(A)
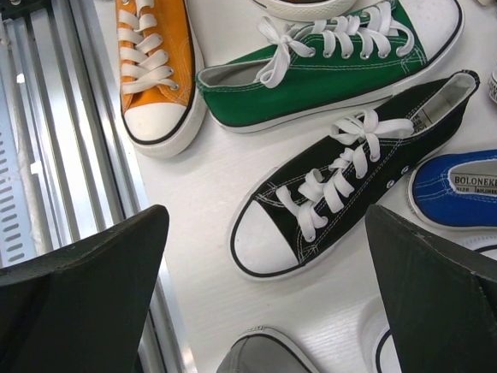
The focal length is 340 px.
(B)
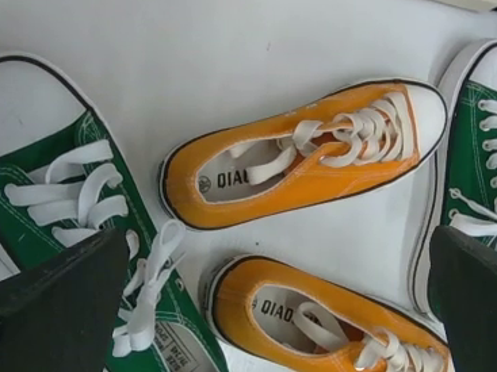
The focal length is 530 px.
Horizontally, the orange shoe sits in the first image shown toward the left.
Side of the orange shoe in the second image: right.
